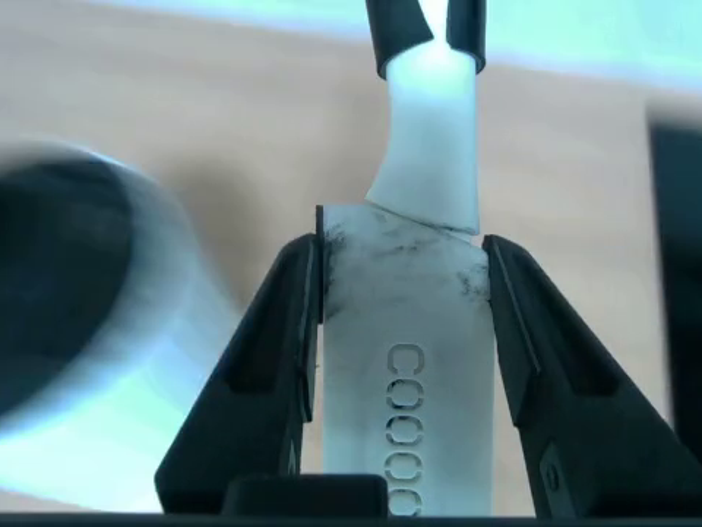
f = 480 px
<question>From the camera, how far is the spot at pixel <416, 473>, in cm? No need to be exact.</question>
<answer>12</answer>
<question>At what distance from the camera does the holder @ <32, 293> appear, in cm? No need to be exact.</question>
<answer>23</answer>
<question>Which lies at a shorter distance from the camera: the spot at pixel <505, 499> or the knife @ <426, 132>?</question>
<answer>knife @ <426, 132></answer>
